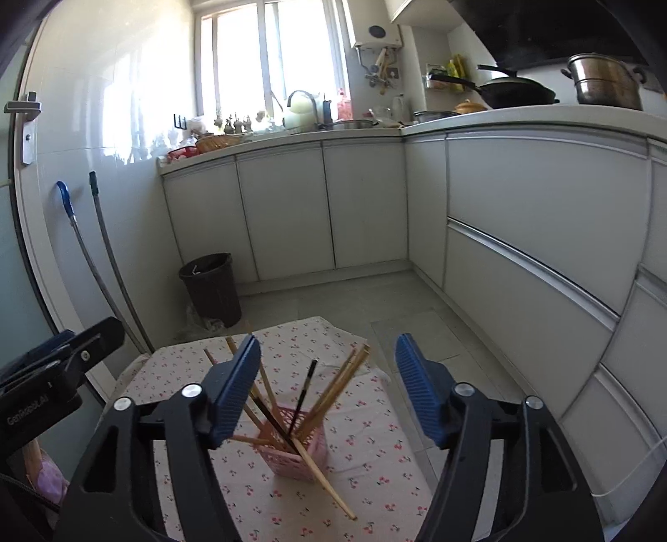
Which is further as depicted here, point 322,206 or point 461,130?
point 322,206

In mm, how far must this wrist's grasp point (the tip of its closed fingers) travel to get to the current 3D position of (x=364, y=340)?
507

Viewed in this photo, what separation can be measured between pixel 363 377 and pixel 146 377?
0.516 meters

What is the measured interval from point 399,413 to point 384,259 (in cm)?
86.6

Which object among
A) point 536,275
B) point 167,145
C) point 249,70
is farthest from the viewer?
point 249,70

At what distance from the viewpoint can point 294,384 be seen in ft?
1.473

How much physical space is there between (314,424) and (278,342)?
1.031ft

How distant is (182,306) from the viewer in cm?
111.5

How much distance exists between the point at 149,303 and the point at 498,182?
1267mm

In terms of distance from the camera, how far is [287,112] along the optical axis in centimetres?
135.7

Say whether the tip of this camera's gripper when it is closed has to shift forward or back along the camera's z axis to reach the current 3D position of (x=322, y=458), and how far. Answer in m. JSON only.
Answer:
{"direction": "forward", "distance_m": 0.168}

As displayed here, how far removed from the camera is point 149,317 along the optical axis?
820 mm

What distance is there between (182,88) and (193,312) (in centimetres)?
141.2

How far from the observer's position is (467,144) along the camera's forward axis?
2.105 feet

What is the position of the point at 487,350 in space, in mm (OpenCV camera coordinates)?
(572, 268, 775)

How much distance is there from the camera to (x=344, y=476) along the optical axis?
0.923 feet

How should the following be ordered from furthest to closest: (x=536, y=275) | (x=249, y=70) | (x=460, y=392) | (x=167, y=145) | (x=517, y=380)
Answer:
(x=249, y=70)
(x=167, y=145)
(x=517, y=380)
(x=536, y=275)
(x=460, y=392)

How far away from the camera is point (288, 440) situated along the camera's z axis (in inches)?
10.66

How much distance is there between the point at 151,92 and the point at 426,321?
5.500ft

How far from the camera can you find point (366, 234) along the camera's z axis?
1273mm

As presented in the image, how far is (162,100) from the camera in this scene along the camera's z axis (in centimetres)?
90.9

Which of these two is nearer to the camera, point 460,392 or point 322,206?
point 460,392

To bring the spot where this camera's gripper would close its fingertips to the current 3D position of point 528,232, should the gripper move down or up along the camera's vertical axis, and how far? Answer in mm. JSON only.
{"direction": "up", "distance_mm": 144}

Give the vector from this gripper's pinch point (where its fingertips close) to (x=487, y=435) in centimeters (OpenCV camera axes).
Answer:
(4.4, 0.9, -7.7)

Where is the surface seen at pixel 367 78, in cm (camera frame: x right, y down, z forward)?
(26.1, -132.8, 134.4)

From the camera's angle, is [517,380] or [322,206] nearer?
[517,380]

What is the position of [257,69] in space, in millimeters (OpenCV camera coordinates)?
(-502, -1451, 1328)
